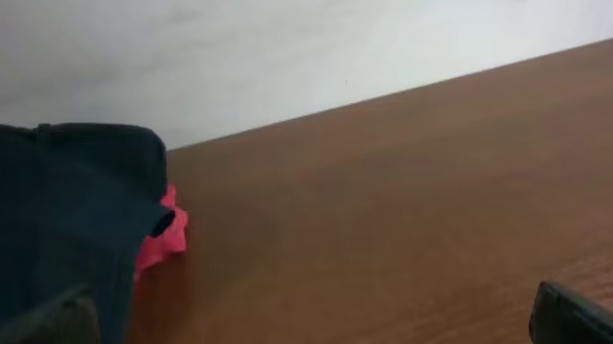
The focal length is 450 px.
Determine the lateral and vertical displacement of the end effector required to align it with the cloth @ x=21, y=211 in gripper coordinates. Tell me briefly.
Go 194 mm to the left and 91 mm down.
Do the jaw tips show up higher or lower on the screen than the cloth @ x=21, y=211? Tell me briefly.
In the photo, the jaw tips appear lower than the cloth @ x=21, y=211.
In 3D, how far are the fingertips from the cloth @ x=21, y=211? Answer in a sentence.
Distance from the claw tips to the cloth @ x=21, y=211 is estimated at 275 mm.
